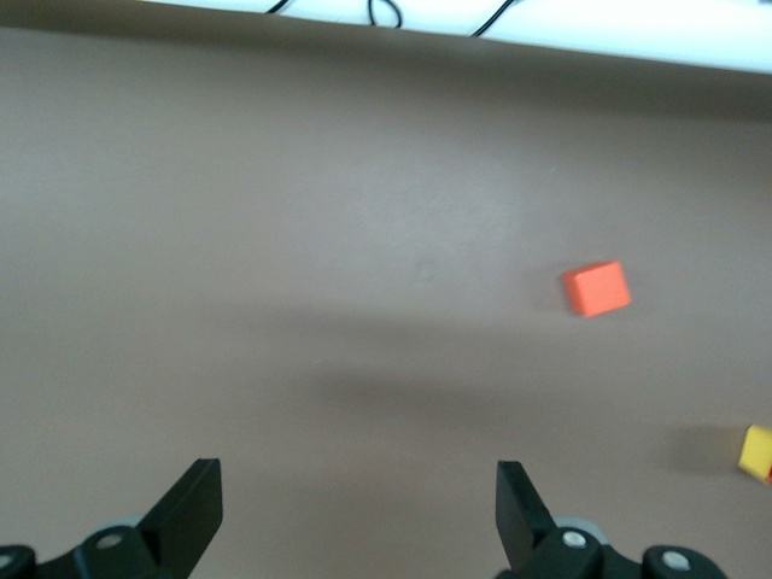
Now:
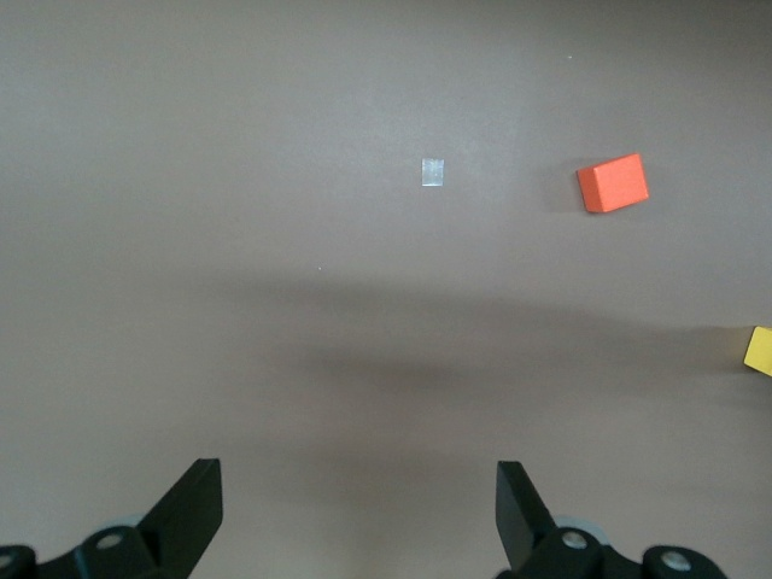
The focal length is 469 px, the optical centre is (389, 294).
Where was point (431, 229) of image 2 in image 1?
[422, 322]
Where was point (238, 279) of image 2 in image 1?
[239, 360]
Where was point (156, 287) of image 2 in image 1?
[162, 364]
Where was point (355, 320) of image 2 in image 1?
[347, 404]
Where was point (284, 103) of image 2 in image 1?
[290, 202]
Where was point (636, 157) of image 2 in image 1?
[617, 264]
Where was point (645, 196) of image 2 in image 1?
[628, 301]
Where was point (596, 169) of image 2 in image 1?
[580, 273]
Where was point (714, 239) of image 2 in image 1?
[699, 341]
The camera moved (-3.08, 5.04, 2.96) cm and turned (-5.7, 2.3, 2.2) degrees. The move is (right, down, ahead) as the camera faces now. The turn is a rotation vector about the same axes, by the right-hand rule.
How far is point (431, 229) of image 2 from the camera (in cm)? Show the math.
Match in image 1: (422, 322)
Lens distortion: small
Without the rotation = (422, 322) rotated by (5.7, -2.3, -2.2) degrees = (403, 274)
Parallax in y = 274 − 229 = 45 px
Pixels from centre = 274 − 294 = -20 px
Depth = (focal length × move down − pixels from centre × move ahead) / parallax = (469 × 5.04 − (-20) × 2.96) / 45 = (2363.76 − (-59.2)) / 45 = 2422.96 / 45 = 53.8 cm
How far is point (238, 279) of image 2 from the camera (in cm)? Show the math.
Match in image 1: (239, 360)
Lens distortion: small
Without the rotation = (239, 360) rotated by (5.7, -2.3, -2.2) degrees = (221, 320)
Parallax in y = 320 − 279 = 41 px
Pixels from centre = 320 − 294 = 26 px
Depth = (focal length × move down − pixels from centre × move ahead) / parallax = (469 × 5.04 − 26 × 2.96) / 41 = (2363.76 − 76.96) / 41 = 2286.8 / 41 = 55.8 cm
